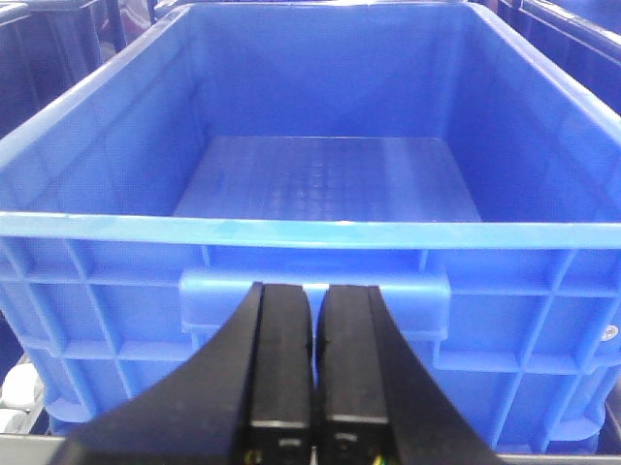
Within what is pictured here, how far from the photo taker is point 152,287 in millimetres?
208

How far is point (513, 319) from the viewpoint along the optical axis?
21.1cm

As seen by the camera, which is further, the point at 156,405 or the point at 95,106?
the point at 95,106

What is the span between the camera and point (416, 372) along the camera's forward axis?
0.08 metres

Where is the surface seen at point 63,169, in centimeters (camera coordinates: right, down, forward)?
(-13.4, -2.4, 27.4)

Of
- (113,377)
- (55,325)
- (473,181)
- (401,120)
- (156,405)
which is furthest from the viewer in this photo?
(401,120)

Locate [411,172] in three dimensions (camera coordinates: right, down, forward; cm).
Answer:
(11.9, -4.1, 50.8)

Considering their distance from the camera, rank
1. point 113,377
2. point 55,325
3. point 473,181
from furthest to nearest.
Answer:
point 473,181 > point 113,377 > point 55,325

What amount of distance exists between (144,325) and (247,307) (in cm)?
14.0

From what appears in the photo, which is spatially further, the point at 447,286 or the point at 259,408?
the point at 447,286

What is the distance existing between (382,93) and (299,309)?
488mm

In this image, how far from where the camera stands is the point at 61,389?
26.5cm

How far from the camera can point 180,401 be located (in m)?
0.07

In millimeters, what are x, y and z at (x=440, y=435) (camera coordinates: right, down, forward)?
(19, 30, 65)

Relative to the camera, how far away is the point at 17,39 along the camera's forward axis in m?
0.54

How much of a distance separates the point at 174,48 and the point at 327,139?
0.21 m

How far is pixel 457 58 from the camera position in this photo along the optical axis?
51.4 centimetres

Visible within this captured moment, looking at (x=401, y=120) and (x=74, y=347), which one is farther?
(x=401, y=120)

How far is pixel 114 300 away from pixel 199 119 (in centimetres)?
35.8

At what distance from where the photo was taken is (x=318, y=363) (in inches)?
3.52

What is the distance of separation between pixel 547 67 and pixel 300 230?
250 millimetres

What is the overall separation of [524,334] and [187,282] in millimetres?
150

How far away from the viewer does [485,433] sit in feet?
0.84
